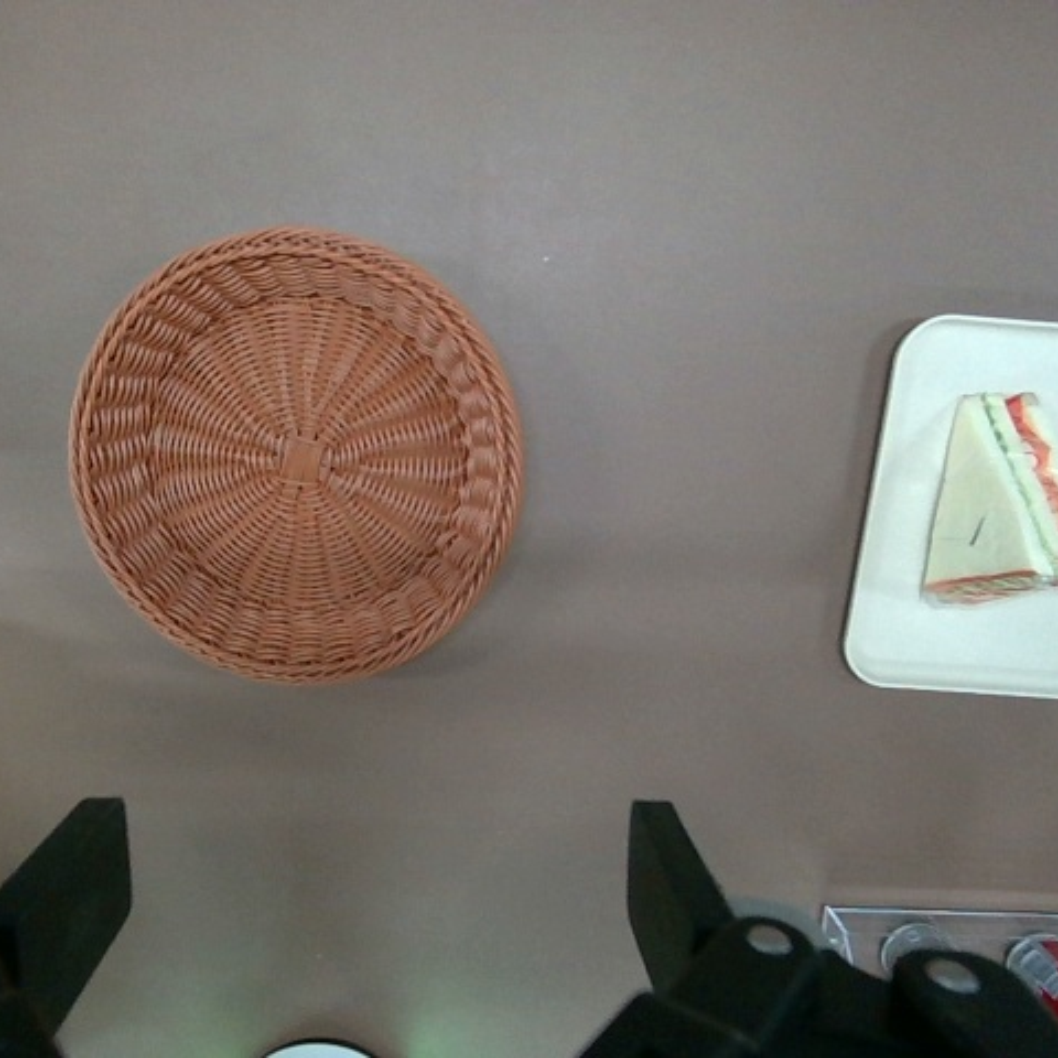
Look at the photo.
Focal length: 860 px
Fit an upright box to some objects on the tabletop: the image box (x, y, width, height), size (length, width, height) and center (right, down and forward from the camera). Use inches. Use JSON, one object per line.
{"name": "round wicker basket", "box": [71, 229, 451, 454], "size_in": [11.2, 11.1, 2.1], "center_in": [-5.9, -1.7, 22.2]}

